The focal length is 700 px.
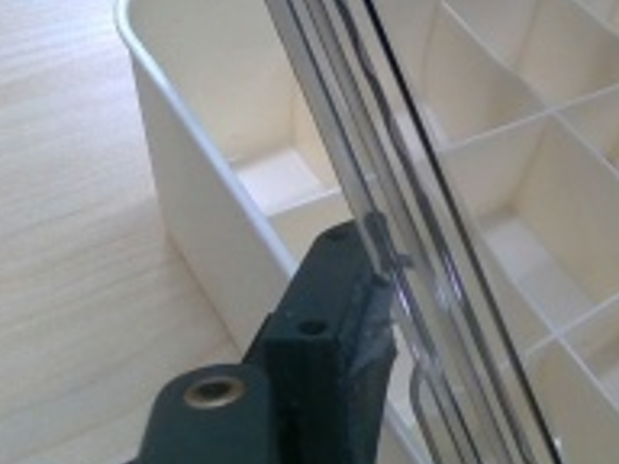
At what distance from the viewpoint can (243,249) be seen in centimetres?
16.2

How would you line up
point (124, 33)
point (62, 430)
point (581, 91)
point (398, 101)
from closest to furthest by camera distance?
point (398, 101) < point (124, 33) < point (62, 430) < point (581, 91)

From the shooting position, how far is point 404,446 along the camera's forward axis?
0.103 metres

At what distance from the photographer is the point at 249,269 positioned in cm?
16.3

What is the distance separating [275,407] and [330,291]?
0.058ft

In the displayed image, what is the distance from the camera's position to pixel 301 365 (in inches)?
2.86

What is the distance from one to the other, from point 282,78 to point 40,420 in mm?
120

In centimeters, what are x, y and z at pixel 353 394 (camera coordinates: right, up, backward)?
(0.5, -1.7, -7.6)

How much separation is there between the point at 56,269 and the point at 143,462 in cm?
17.0

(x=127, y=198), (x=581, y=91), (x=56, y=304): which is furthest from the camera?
(x=581, y=91)

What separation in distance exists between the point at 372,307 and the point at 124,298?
146 mm

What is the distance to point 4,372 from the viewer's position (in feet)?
0.659

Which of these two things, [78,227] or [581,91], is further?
[581,91]

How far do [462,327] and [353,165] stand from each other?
0.023m

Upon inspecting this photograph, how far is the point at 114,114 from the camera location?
261 mm

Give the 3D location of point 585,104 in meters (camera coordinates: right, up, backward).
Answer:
(0.094, 0.044, -0.226)

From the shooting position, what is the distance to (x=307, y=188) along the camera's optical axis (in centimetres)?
24.6

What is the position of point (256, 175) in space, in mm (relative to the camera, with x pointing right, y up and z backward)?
(-17, 19, -245)

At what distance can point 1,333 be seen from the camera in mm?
208

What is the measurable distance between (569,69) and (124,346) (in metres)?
0.194

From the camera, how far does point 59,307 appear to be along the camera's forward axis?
0.213 m

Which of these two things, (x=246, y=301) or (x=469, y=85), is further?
(x=469, y=85)

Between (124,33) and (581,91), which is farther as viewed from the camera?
(581,91)
